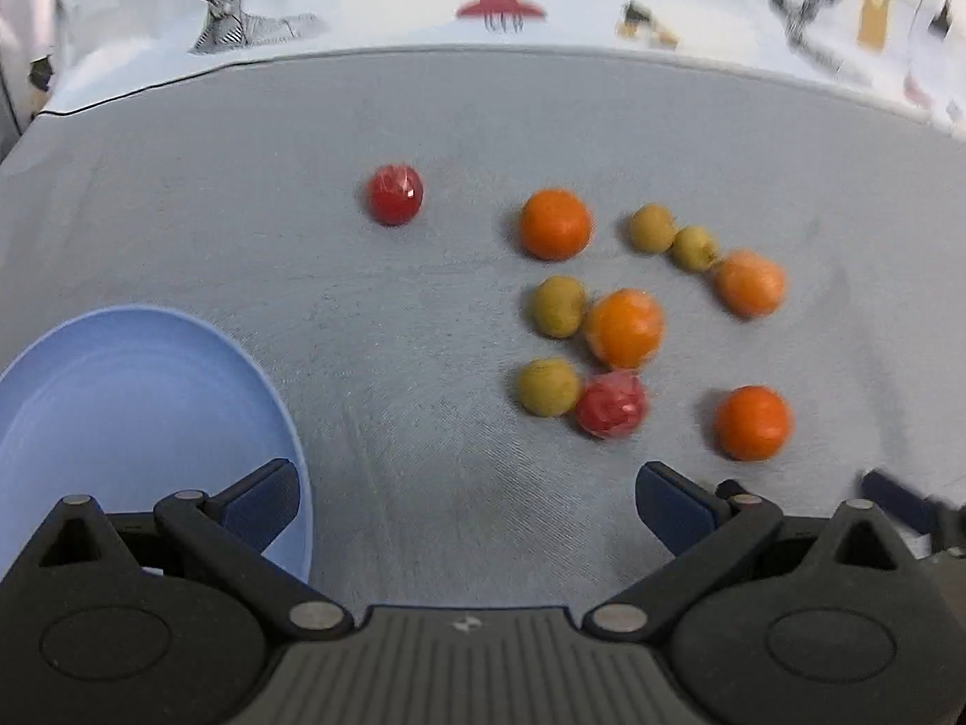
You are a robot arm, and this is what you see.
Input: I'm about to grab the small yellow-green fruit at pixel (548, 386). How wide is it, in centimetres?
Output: Just about 2.8 centimetres.
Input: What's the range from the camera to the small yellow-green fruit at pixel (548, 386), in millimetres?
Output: The small yellow-green fruit at pixel (548, 386) sits about 224 millimetres away.
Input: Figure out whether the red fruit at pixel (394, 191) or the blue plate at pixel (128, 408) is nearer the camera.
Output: That would be the blue plate.
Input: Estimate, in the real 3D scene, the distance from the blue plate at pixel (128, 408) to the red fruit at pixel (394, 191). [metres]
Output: Roughly 0.173 metres in a straight line.
